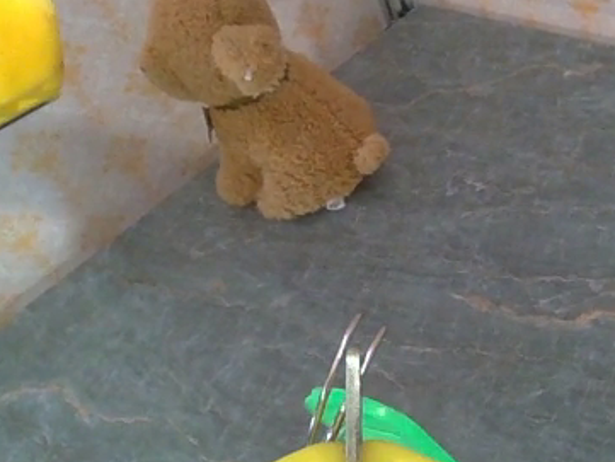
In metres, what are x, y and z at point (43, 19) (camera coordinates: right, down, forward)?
(-0.061, -0.049, 0.157)

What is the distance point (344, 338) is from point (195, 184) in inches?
12.24

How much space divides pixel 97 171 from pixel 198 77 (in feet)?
0.88

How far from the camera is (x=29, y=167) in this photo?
723 millimetres

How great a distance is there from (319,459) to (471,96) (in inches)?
24.27

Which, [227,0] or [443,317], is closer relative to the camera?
[443,317]

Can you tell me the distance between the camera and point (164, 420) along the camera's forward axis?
519mm

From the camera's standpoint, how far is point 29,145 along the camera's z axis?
71.3 cm

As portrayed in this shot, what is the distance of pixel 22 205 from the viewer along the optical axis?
732 mm

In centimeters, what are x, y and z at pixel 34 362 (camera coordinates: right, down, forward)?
(-24.9, 12.0, 63.0)

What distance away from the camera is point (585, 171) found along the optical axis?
1.725ft

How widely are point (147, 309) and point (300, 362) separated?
0.18 m

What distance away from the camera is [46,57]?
160 mm

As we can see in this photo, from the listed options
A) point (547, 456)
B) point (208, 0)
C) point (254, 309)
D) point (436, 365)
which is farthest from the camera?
point (254, 309)

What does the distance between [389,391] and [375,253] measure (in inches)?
5.27

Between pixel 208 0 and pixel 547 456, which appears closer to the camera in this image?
pixel 547 456

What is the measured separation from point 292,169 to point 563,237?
235 millimetres

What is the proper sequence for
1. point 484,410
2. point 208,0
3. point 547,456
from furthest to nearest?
point 208,0 > point 484,410 > point 547,456

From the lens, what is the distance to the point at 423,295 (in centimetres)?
50.3

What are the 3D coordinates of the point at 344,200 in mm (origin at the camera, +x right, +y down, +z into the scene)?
(36, -28, 616)

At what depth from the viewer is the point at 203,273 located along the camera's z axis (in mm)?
624

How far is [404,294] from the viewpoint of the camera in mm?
512

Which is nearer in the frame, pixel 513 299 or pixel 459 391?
pixel 459 391
